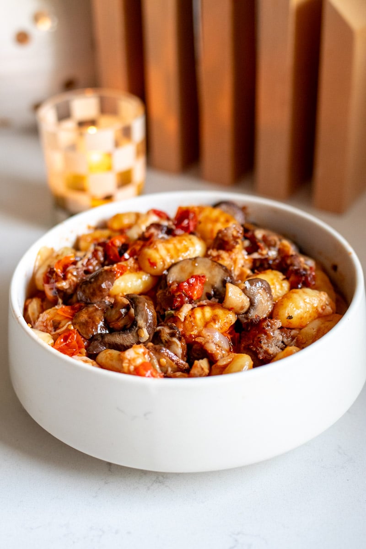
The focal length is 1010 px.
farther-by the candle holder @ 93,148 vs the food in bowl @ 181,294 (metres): 0.148
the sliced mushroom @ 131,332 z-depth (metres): 0.476
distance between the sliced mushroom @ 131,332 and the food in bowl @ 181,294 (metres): 0.034
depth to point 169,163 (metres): 0.736
